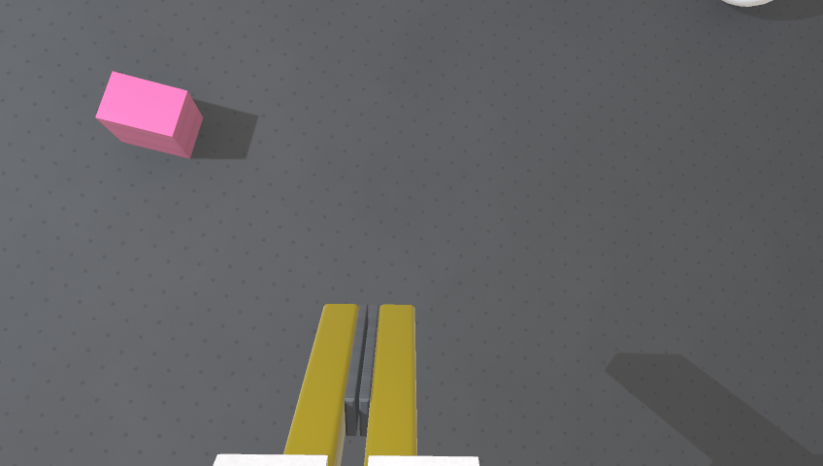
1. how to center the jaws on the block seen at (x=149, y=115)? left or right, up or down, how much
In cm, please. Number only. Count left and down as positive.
(10.7, -3.3)
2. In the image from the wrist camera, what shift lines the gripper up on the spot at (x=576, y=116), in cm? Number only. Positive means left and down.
(-10.9, -1.8)
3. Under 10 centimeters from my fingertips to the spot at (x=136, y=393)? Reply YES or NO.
NO
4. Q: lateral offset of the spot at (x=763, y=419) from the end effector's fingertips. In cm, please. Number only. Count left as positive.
-20.8
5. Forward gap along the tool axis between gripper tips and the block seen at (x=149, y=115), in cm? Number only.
11.6
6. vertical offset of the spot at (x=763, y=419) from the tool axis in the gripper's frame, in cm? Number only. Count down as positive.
13.2
